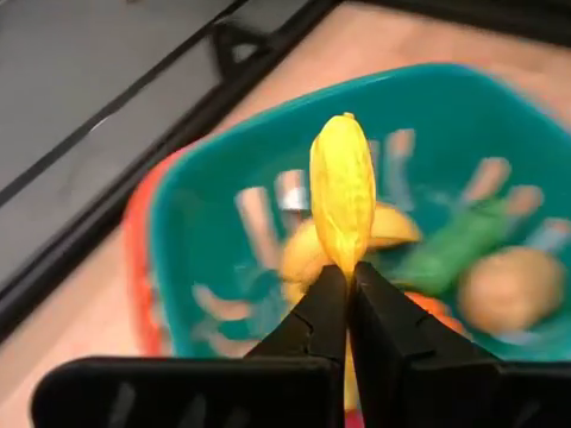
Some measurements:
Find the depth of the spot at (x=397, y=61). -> 0.391 metres
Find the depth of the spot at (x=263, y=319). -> 0.237 metres
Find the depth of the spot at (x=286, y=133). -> 0.212 metres
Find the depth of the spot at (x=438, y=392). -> 0.044 metres
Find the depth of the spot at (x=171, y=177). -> 0.189 metres
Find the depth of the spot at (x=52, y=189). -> 1.483 metres
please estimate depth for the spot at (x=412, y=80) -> 0.216 metres
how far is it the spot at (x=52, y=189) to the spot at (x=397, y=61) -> 1.475 metres
